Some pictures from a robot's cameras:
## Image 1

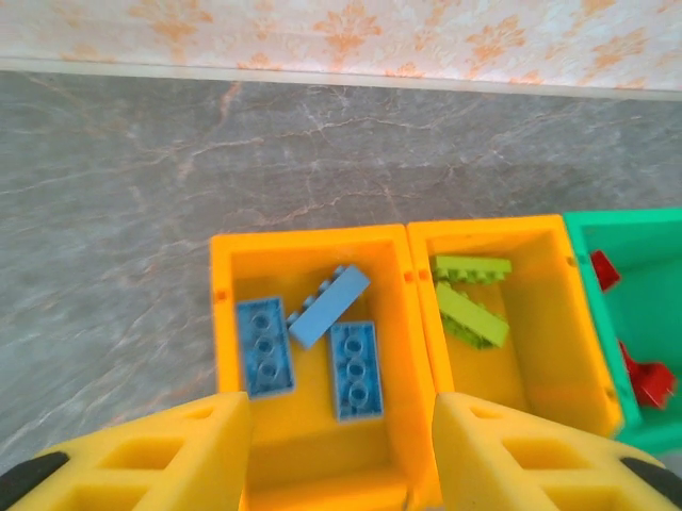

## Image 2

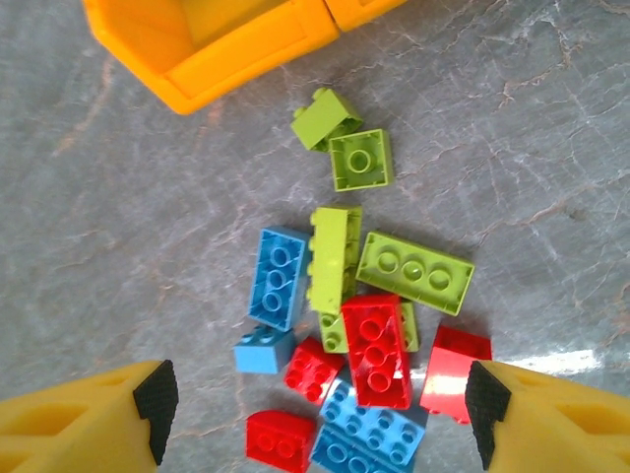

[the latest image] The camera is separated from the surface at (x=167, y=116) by 0.30 m.
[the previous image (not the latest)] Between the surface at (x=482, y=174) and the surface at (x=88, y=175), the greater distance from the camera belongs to the surface at (x=482, y=174).
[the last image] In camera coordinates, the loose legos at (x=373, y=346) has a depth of 0.23 m.
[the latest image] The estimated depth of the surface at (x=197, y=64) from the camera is 0.23 m.
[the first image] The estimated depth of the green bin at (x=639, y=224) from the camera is 0.31 m.
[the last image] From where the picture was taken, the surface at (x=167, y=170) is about 0.31 m away.
